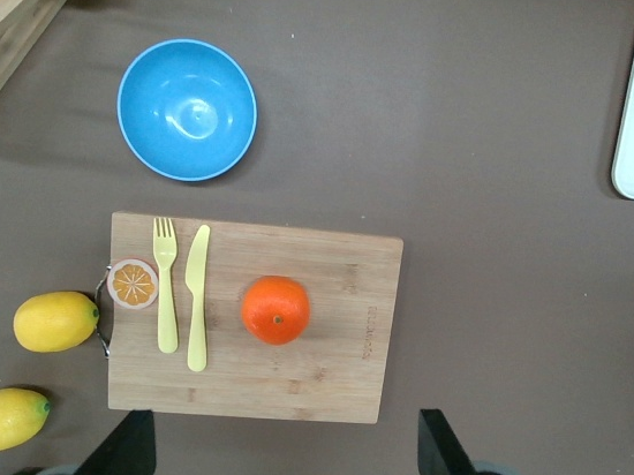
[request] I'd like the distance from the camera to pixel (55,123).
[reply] 0.486 meters
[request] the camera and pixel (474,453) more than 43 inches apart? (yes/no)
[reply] no
